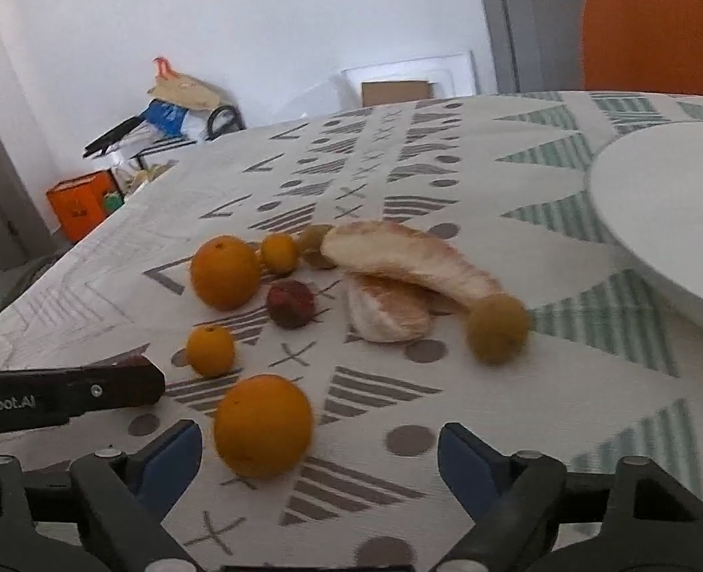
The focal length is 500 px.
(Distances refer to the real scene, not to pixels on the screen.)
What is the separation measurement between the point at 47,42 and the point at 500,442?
2.557m

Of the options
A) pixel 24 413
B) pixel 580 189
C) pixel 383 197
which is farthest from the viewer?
pixel 383 197

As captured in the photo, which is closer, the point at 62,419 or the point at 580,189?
the point at 62,419

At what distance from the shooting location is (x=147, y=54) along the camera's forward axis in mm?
1794

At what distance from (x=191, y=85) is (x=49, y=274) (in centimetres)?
160.1

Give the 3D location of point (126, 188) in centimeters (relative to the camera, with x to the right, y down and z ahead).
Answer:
(-95.4, -42.8, 194.9)

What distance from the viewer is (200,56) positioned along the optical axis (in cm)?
175.8

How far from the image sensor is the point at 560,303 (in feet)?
0.697

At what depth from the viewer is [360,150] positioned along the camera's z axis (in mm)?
417

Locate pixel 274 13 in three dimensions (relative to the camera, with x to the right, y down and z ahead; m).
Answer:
(-0.260, -0.982, 1.583)

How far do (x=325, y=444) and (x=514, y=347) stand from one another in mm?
83

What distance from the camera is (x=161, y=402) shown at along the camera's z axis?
224 millimetres

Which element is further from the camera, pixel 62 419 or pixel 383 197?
pixel 383 197

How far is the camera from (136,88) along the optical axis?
75.11 inches

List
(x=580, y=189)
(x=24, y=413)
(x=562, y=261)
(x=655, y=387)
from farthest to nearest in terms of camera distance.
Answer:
(x=580, y=189), (x=562, y=261), (x=655, y=387), (x=24, y=413)

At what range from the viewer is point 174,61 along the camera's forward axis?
1.790 meters

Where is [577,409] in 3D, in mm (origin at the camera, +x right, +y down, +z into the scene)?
(84, 44, 167)

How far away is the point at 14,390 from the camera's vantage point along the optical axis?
127 mm

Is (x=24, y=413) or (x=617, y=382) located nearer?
(x=24, y=413)

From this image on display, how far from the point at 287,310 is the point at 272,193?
0.169 metres

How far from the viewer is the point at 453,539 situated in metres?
0.140

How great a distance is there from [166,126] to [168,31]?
42.7 cm

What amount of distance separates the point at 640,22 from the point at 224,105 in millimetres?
1573
